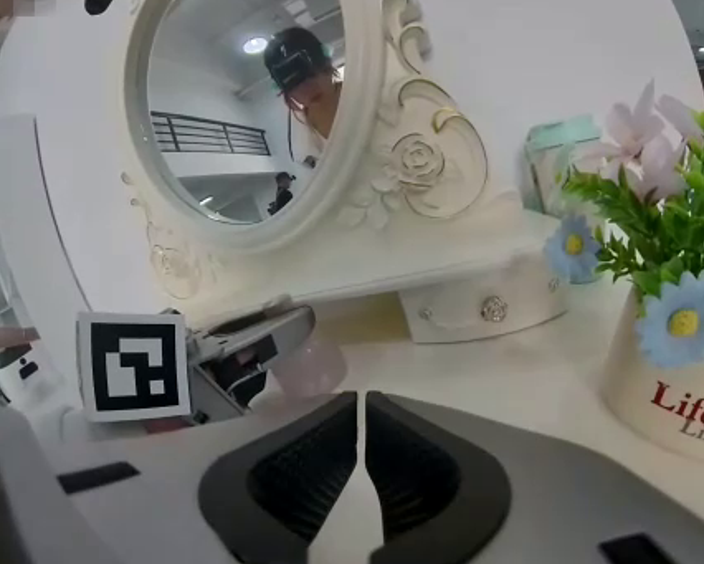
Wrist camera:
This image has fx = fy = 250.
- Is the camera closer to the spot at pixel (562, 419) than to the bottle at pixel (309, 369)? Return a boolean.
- True
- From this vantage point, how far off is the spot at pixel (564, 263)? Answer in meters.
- 0.108 m.
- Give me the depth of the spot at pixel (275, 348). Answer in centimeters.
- 20.1 cm.
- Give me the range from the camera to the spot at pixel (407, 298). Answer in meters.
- 0.248 m.
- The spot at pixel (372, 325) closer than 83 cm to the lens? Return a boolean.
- True
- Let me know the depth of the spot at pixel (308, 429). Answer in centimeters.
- 7.8 cm.
